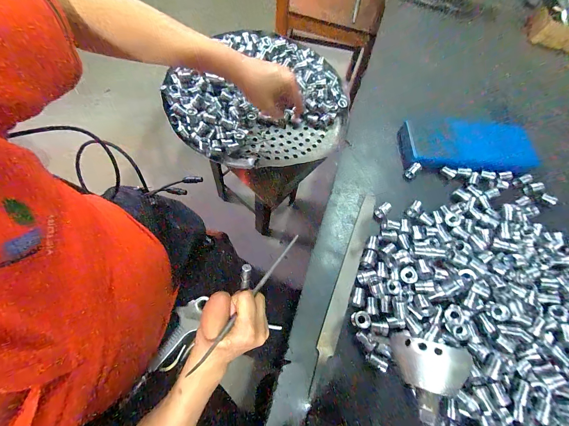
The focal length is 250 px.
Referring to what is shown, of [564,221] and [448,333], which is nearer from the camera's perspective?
[448,333]

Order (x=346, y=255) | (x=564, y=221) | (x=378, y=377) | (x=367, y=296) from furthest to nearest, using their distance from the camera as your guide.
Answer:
(x=564, y=221)
(x=346, y=255)
(x=367, y=296)
(x=378, y=377)

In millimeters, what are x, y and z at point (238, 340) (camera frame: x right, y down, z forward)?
(-49, 136, 266)

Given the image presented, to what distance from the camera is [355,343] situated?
0.328m

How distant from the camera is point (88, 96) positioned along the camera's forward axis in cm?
94.2

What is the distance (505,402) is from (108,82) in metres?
1.588

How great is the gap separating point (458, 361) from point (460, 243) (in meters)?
0.160

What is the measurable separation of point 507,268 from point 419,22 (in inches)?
27.33

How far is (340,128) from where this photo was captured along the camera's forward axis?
55.1 centimetres

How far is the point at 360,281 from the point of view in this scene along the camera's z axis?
361mm

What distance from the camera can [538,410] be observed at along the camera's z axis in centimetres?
29.0

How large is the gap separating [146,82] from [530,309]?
1.504 m

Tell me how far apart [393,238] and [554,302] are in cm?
23.8

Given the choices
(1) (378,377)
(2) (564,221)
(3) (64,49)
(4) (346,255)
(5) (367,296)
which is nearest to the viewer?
(3) (64,49)

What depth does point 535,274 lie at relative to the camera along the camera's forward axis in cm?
36.3

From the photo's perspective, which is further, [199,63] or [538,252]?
[538,252]

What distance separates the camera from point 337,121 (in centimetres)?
55.6

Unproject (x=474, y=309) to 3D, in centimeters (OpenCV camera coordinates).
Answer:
(26.1, 13.3, 34.3)

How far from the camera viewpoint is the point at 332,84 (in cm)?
55.9

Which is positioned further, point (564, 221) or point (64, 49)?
point (564, 221)

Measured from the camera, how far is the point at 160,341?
0.374 m

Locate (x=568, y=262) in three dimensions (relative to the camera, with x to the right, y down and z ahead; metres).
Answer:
(0.448, 0.078, 0.394)

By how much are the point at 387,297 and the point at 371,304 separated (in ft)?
0.083
